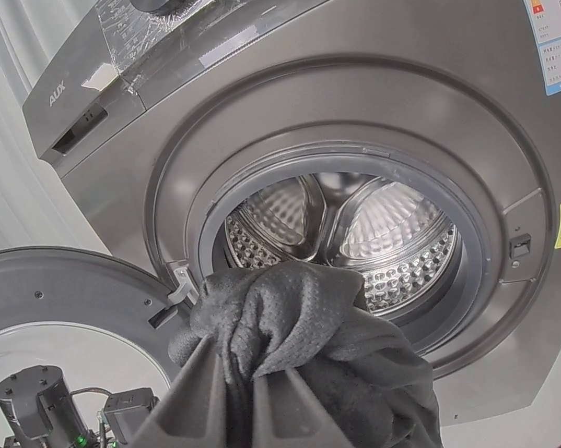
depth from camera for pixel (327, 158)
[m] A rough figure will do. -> Roughly 0.22 metres from the viewpoint.
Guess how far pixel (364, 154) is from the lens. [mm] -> 211 millimetres, roughly.
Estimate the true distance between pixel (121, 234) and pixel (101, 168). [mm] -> Roughly 100 millimetres in a straight line.
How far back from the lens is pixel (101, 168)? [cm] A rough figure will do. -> I'd estimate 27 centimetres.
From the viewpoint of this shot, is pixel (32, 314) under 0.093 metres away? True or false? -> False
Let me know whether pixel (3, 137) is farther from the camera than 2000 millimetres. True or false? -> False
